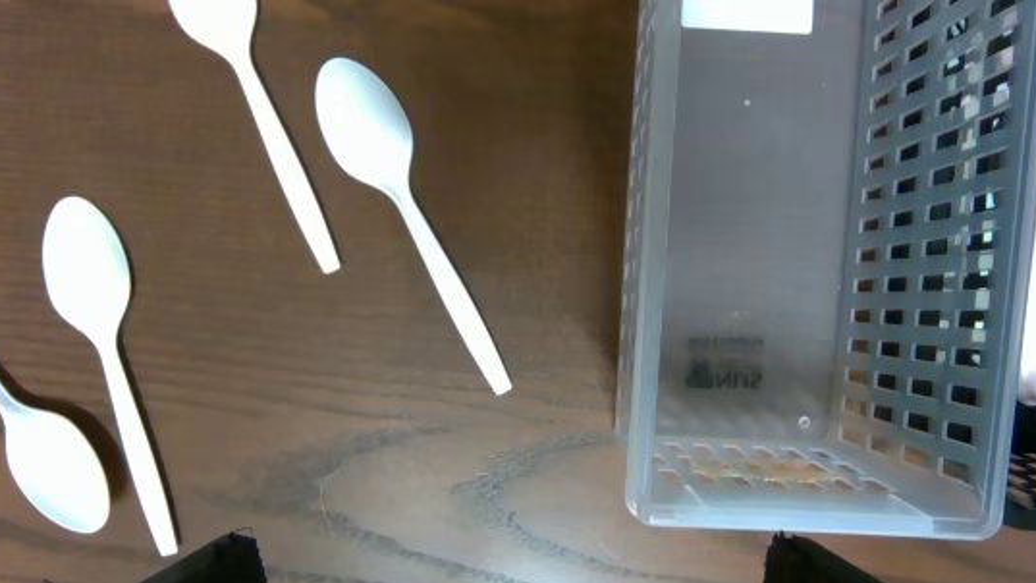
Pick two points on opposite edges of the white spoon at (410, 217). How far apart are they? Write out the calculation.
Physical size ≈ 16.8 cm
Edges: (332, 60), (498, 393)
Size in pixels = √((498 - 332)² + (393 - 60)²) = 372 px
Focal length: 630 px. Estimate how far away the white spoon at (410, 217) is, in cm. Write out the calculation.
Distance = focal length × physical size / size in pixels = 630 × 16.8 / 372 = 28.5 cm
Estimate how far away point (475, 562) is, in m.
0.30
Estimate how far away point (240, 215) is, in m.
0.28
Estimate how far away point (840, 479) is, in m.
0.25
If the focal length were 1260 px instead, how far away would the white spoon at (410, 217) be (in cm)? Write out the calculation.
Distance = focal length × physical size / size in pixels = 1260 × 16.8 / 372 = 56.9 cm
